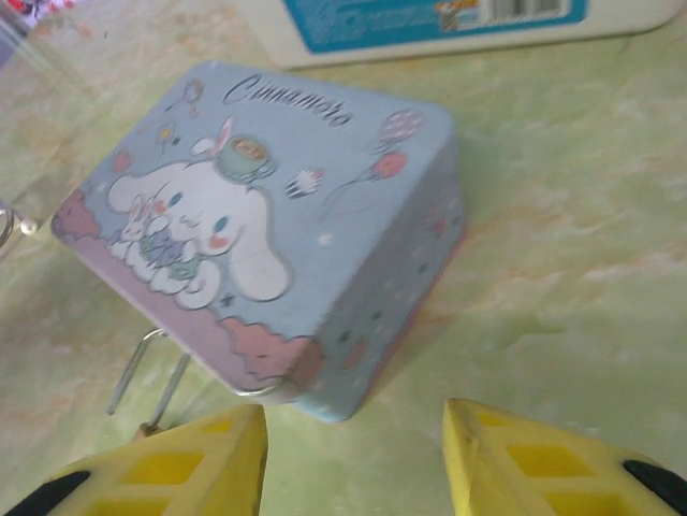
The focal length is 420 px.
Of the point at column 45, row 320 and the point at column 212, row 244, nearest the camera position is the point at column 212, row 244.
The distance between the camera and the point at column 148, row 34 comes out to 0.48 metres.
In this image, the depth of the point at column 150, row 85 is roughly 0.41 metres.
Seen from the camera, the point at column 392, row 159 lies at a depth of 0.16 metres.
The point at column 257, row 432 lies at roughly 0.09 metres from the camera.
